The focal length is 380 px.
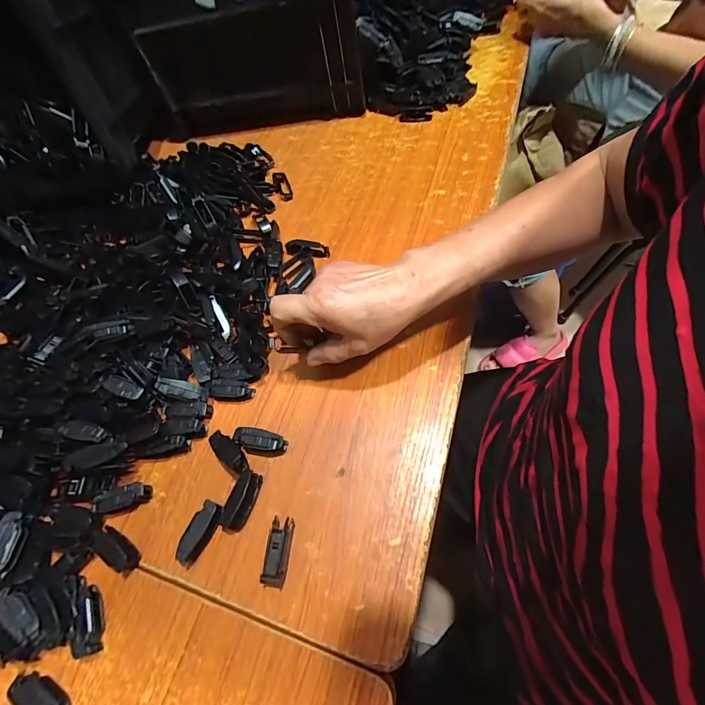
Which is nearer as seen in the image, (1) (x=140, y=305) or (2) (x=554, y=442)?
(2) (x=554, y=442)

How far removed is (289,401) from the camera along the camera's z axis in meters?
0.385

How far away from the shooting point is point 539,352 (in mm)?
944

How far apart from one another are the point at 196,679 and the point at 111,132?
59.2cm

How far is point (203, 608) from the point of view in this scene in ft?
1.001

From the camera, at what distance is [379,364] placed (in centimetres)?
38.7

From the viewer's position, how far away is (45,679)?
296 millimetres

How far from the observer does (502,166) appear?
1.598 feet

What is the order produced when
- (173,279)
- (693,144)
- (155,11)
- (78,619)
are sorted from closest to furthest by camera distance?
(693,144), (78,619), (173,279), (155,11)

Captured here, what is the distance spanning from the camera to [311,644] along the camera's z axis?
284mm

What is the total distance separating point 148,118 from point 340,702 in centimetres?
77.1

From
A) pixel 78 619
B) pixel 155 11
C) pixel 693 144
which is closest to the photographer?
pixel 693 144

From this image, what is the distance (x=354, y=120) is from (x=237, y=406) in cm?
46.8

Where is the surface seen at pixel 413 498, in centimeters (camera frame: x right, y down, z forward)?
(5.1, 12.3, 32.3)

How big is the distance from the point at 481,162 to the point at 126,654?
2.067 ft

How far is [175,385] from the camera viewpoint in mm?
372

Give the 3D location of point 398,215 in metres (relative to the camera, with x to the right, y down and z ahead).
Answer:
(0.058, -0.172, 0.482)

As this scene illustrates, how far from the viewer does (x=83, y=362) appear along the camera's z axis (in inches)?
14.63

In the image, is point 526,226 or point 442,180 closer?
point 526,226

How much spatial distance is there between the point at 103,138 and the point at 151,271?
0.640 feet

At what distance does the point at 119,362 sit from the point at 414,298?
0.287 meters

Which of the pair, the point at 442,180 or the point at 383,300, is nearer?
the point at 383,300

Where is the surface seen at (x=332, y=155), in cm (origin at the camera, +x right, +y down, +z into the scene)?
(-2.9, -28.8, 56.3)
